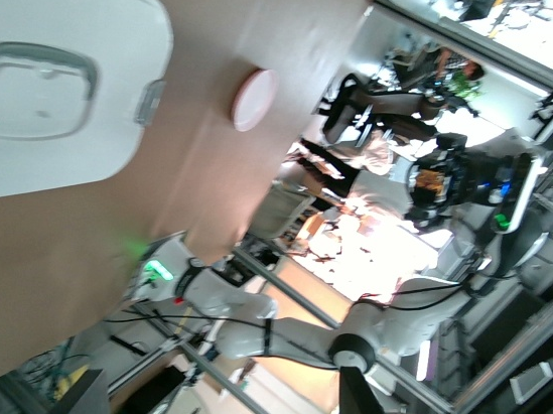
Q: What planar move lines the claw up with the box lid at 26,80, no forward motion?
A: 195 millimetres to the left / 178 millimetres up
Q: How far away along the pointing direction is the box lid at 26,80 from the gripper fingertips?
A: 206 millimetres
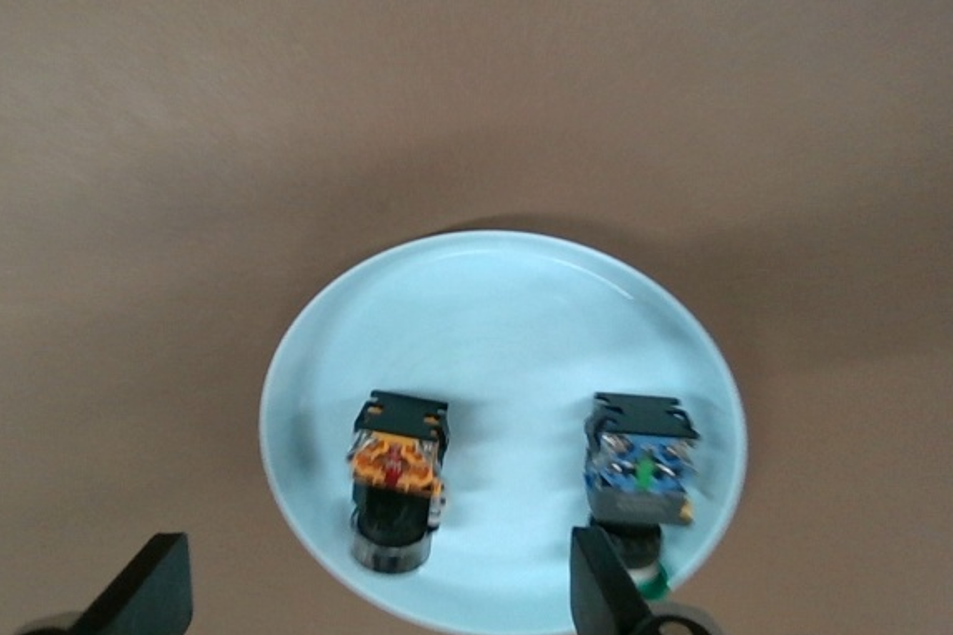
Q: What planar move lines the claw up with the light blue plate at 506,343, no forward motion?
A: 41 millimetres to the right / 38 millimetres up
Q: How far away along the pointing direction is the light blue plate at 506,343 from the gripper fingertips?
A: 86 millimetres
